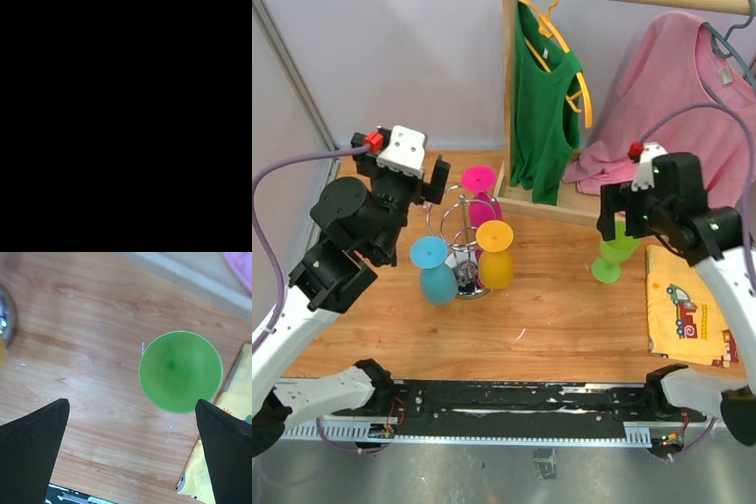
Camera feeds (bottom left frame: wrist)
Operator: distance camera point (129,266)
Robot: 14 in.
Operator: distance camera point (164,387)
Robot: 11 in.
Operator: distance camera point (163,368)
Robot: 12 in.
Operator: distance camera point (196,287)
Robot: 13 in.
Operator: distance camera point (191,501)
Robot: 16 in.
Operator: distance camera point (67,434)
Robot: 17 in.
